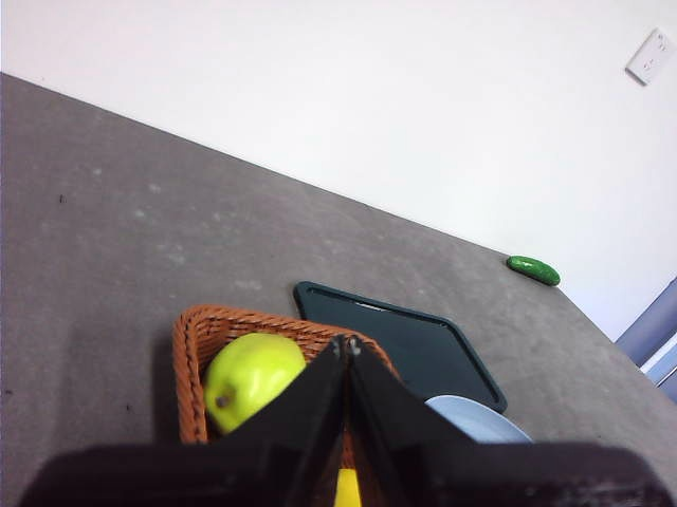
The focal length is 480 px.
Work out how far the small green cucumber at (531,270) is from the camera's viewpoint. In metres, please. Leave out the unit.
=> 1.126
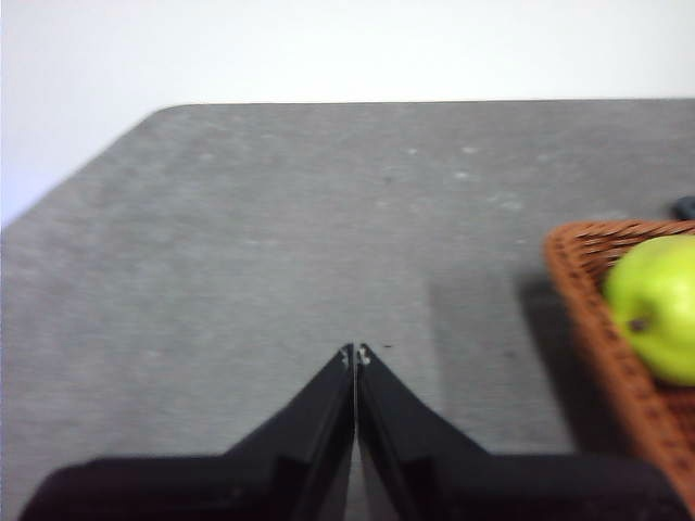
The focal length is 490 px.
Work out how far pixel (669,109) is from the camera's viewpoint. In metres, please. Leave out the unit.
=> 0.682
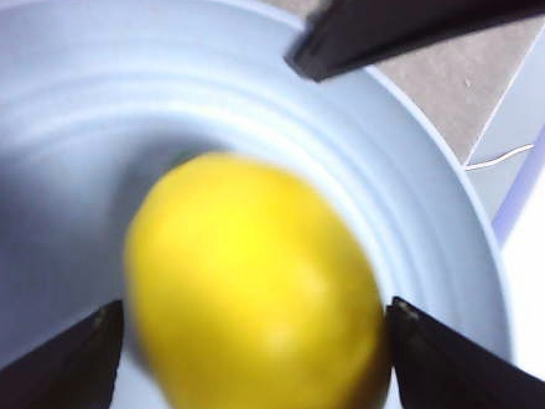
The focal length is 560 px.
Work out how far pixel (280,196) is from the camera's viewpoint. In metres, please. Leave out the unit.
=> 0.129
